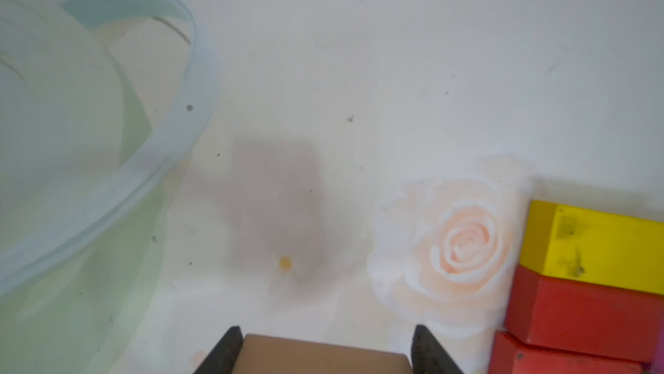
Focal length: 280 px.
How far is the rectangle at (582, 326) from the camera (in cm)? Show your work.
Physical size: about 2.9 cm
Endpoints: (577, 352), (591, 284)
Size in the image = sqrt((591 - 577)^2 + (352 - 284)^2) = 69 px
Depth = focal length * physical size / size in the image = 280 * 2.9 / 69 = 11.8 cm
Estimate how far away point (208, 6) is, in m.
0.123
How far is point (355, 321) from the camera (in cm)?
13.4
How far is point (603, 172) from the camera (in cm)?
13.5
